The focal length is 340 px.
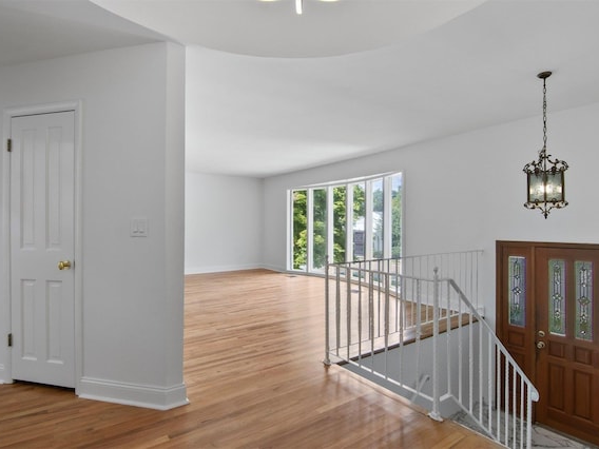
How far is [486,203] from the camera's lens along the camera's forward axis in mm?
4498

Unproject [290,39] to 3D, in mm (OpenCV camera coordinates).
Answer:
(-60, -1251, 2332)

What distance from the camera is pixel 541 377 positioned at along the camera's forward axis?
4009 millimetres

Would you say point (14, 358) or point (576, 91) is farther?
point (576, 91)

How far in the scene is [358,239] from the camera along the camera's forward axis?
22.2 feet

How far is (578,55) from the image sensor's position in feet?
8.24

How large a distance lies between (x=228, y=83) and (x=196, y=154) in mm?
3333

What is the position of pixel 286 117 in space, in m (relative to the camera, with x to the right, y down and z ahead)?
(-0.15, -1.26, 4.05)

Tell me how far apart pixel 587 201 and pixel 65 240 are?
4.90 m

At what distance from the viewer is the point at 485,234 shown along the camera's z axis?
4.51 metres

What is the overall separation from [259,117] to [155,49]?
178 centimetres

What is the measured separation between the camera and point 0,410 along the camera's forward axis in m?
2.25

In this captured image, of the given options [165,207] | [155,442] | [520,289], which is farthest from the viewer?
[520,289]

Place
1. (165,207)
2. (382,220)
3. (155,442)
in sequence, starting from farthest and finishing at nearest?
(382,220)
(165,207)
(155,442)

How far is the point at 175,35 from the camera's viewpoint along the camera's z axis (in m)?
2.26

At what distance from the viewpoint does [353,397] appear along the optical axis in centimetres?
246

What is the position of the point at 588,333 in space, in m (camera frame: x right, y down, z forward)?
(3.12, 1.18, 3.65)

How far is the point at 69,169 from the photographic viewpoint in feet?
8.21

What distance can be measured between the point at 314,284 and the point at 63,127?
212 inches

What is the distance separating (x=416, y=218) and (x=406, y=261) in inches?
27.5

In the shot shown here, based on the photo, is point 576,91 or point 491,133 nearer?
point 576,91

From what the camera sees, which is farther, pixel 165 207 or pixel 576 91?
pixel 576 91

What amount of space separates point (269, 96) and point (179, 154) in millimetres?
1371
